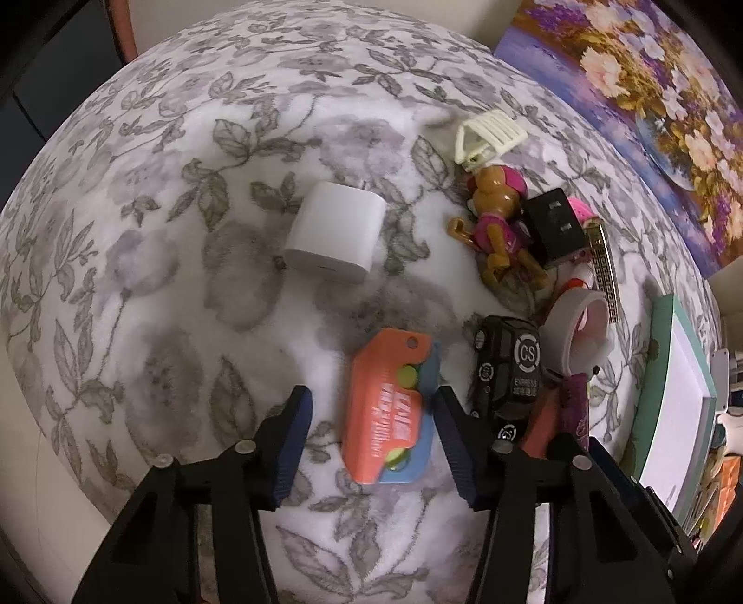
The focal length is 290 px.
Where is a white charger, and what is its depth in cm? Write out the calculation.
Location: (336, 227)
Edges: (294, 220), (376, 242)
Span in the image = sqrt((376 - 294)**2 + (242 - 220)**2) = 85 px
Actual span ~ 4.0 cm
Distance = focal length * actual span / span in the image = 290 * 4.0 / 85 = 13.6 cm
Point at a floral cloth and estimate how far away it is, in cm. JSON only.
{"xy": [158, 325], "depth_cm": 12.6}
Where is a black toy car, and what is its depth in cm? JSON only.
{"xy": [504, 389], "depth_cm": 12.3}
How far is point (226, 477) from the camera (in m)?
0.061
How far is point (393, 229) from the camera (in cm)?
15.8
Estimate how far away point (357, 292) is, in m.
0.147
